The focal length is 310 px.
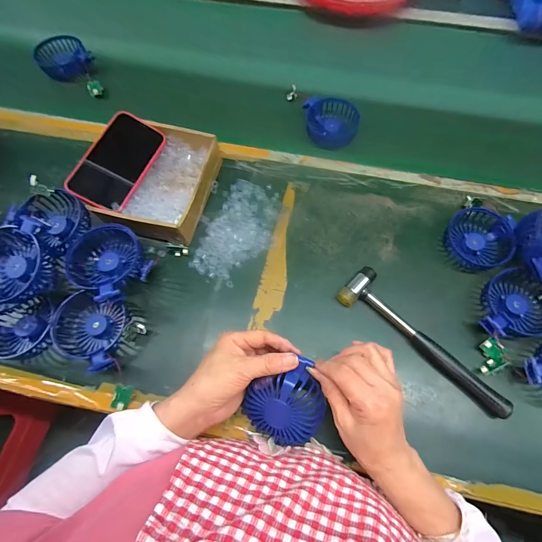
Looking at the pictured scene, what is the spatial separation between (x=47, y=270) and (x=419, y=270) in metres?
0.501

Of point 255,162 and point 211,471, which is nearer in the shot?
point 211,471

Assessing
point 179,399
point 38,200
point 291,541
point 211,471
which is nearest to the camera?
point 291,541

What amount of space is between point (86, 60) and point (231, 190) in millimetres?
405

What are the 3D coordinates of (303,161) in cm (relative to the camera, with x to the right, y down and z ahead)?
(5.5, -17.9, 52.1)

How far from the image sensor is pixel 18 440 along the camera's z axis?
935 mm

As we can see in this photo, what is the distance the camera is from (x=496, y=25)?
67.0cm

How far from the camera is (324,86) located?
0.836m

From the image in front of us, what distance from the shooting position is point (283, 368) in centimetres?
31.7

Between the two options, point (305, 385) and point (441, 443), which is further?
point (441, 443)

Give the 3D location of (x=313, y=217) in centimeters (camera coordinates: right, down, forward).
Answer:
(6.7, -8.2, 48.2)

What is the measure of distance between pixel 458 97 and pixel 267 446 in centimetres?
99.0

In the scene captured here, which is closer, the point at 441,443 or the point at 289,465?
the point at 289,465

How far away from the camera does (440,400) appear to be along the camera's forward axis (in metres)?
0.367

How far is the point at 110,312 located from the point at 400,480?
15.53 inches

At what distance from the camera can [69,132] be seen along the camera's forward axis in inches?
22.53

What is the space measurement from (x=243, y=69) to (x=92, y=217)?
1.785ft

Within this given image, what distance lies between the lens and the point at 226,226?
0.469 meters

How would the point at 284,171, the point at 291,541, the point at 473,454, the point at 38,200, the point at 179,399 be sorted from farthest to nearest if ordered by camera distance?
the point at 284,171, the point at 38,200, the point at 473,454, the point at 179,399, the point at 291,541

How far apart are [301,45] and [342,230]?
0.558m

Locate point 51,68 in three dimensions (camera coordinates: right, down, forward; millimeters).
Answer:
(-410, -380, 629)

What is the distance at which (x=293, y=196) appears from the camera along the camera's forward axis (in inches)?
19.41

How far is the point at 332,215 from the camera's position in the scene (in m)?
0.483
